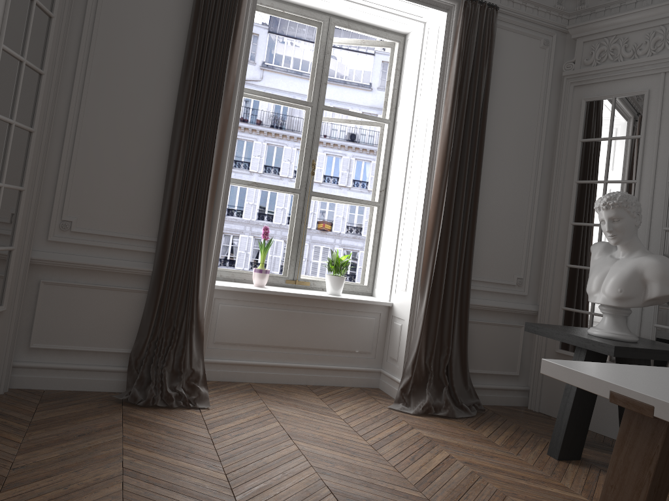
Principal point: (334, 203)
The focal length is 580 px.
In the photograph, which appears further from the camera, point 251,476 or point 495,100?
point 495,100

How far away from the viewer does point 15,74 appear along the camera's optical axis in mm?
2979

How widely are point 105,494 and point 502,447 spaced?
233cm

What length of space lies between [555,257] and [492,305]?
2.12 feet

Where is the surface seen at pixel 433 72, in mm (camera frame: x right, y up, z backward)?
(785, 1040, -4580)

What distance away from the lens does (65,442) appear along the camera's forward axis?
2735 mm

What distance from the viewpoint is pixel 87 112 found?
142 inches

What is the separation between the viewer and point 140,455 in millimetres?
2699

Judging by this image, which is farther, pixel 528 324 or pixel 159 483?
pixel 528 324

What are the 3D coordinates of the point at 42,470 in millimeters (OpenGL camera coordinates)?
(-1223, -1118, -2421)

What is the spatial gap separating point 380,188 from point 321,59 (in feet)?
3.95

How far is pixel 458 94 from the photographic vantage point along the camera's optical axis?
4368 mm

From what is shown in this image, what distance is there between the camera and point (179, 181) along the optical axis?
146 inches

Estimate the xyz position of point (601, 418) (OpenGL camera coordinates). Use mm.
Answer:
(1916, -1544, -4145)

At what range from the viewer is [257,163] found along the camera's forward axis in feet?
24.9

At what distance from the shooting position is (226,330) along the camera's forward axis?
4225 mm

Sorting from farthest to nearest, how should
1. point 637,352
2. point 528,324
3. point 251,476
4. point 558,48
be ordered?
point 558,48 → point 528,324 → point 637,352 → point 251,476

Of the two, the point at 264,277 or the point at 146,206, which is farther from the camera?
the point at 264,277

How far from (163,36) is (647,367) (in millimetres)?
3316

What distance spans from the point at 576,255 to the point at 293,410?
2.47m

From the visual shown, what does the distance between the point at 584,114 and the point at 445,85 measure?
116cm

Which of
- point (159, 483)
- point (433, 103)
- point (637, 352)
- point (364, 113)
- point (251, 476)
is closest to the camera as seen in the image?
point (159, 483)

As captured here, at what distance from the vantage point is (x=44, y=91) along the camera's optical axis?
10.9 feet
